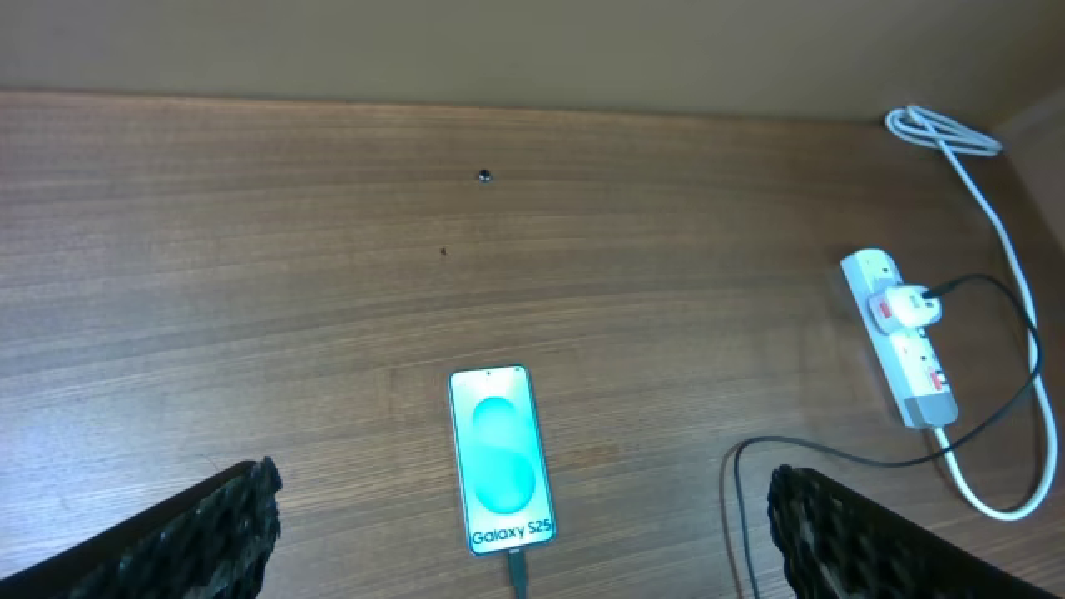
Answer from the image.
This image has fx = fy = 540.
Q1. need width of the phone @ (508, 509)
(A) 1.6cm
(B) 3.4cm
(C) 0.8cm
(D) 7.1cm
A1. D

